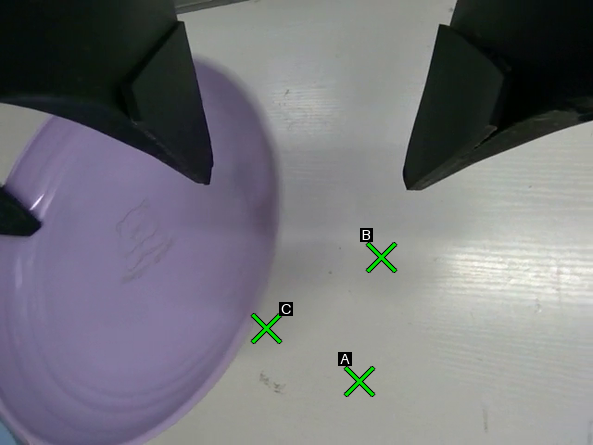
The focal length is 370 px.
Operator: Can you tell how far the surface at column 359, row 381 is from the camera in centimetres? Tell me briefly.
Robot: 30.2 centimetres.
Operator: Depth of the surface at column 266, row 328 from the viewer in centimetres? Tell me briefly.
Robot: Roughly 33.5 centimetres.
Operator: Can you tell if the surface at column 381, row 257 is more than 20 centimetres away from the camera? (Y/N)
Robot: Y
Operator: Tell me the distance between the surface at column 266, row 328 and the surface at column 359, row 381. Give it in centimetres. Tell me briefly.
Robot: Looks like 9.3 centimetres.
